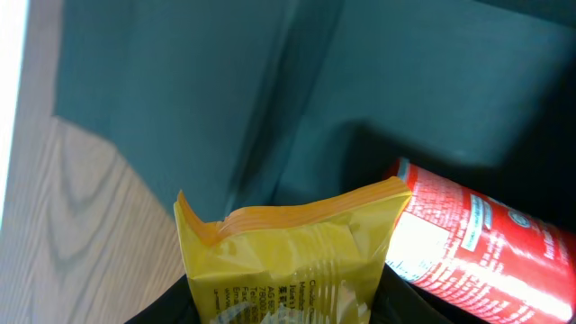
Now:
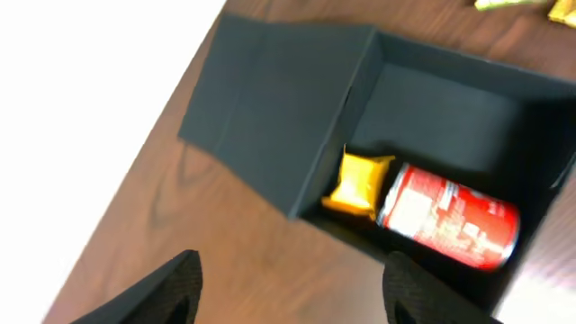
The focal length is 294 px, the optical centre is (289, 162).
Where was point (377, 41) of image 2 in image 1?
out of view
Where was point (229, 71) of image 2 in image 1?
[81, 32]
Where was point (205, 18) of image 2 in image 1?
out of view
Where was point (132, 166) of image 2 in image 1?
[6, 198]
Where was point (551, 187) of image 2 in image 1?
out of view
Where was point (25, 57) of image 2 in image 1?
out of view
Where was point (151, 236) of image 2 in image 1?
[62, 281]
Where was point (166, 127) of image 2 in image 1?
[28, 135]
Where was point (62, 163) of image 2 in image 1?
out of view
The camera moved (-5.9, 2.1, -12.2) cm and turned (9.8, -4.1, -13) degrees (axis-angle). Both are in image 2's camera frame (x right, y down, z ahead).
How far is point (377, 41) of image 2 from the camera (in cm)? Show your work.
Match in image 1: out of view, so can't triangulate
Estimated depth ~ 28.7 cm
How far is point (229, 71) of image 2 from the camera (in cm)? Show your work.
Match in image 1: (81, 32)
Lens distortion: small
Without the rotation = (81, 32) rotated by (-9.8, 4.1, 13) degrees = (148, 56)
Disparity in x = 148 - 229 = -81 px
Pixels from centre = 148 - 289 = -141 px
Depth = (focal length * move right - pixels from centre * move ahead) / disparity = (294 * (-5.9) - (-141) * (-12.2)) / (-81) = (-1734.6 - 1720.2) / (-81) = -3454.8 / (-81) = 42.7 cm
